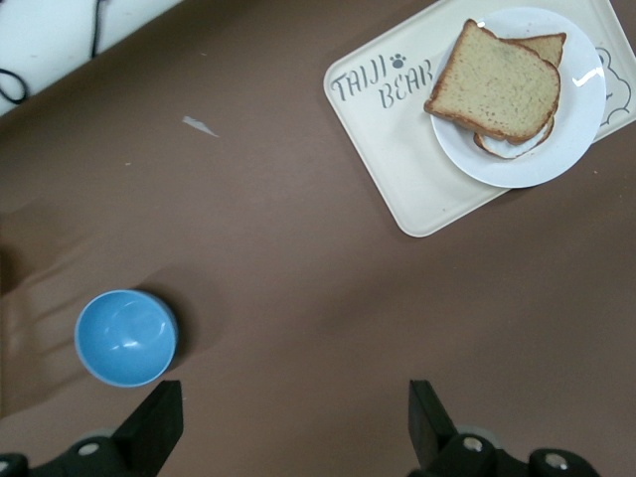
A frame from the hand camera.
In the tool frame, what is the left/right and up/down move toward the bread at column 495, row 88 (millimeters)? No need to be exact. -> It's 221 mm to the right and 222 mm up in the gripper's frame.
